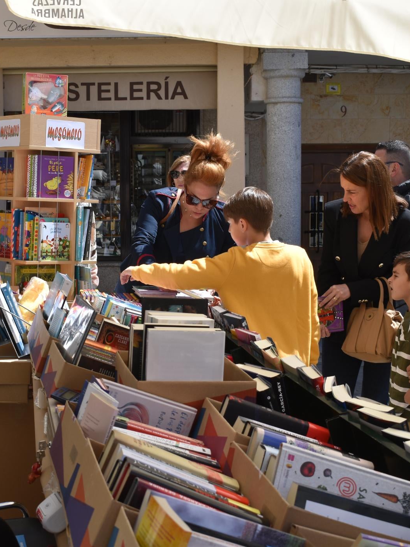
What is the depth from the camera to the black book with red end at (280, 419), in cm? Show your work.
Edge pixels: (221, 406), (329, 442)
Real size across the view ≈ 31.6 cm
Apparent size = √((329 − 221)² + (442 − 406)²) = 114 px
Focal length ≈ 750 px
Depth = focal length × real size / apparent size = 750 × 31.6 / 114 = 207.9 cm
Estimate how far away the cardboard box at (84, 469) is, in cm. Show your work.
Edge pixels: (68, 405), (101, 546)
Real size across the view ≈ 33.4 cm
Apparent size = √((101 − 68)² + (546 − 405)²) = 145 px
Depth = focal length × real size / apparent size = 750 × 33.4 / 145 = 172.8 cm
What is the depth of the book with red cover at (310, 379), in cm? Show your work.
Edge pixels: (297, 368), (324, 392)
Real size across the view ≈ 10.8 cm
Apparent size = √((324 − 297)² + (392 − 368)²) = 36 px
Depth = focal length × real size / apparent size = 750 × 10.8 / 36 = 225.0 cm
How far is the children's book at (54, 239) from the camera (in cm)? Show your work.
Edge pixels: (54, 217), (54, 260)
Real size across the view ≈ 38.0 cm
Apparent size = 260 − 217 = 43 px
Depth = focal length × real size / apparent size = 750 × 38.0 / 43 = 662.8 cm
